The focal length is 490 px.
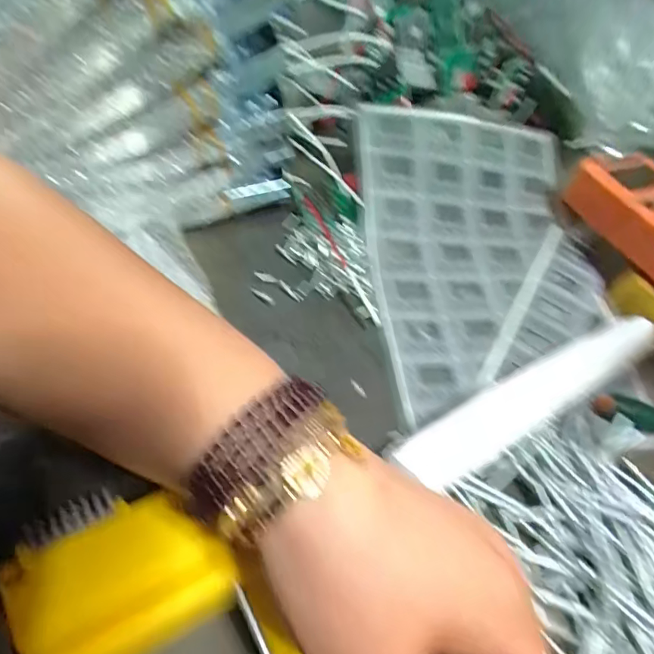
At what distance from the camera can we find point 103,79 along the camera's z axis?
0.802 ft

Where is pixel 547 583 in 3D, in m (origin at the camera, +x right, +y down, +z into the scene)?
(0.105, 0.122, 0.234)

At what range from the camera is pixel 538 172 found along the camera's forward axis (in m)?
0.408

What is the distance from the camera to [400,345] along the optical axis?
0.310 meters

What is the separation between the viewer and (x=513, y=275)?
1.180ft

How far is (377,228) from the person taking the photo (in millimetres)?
349

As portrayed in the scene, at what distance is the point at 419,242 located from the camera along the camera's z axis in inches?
14.00

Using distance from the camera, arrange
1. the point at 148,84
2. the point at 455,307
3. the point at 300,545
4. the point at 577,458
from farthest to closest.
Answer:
the point at 455,307
the point at 577,458
the point at 148,84
the point at 300,545

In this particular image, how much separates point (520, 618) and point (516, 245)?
0.290 meters

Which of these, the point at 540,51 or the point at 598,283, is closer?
the point at 598,283

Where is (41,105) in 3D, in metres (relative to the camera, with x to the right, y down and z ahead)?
(-0.144, -0.112, 0.249)

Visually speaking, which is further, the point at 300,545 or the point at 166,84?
the point at 166,84

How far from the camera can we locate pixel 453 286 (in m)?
0.347

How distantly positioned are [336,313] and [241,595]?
0.609ft

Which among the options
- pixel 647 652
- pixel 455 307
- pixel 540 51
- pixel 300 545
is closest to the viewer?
pixel 300 545

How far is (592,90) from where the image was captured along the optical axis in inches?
16.39

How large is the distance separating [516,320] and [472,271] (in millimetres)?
47

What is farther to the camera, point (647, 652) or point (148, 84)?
point (148, 84)

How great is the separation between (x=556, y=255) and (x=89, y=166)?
1.074ft

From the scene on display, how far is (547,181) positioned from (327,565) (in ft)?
1.254

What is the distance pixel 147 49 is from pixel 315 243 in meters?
0.154

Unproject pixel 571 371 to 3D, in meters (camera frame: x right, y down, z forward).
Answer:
(0.143, 0.026, 0.288)

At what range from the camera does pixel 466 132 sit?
1.268ft
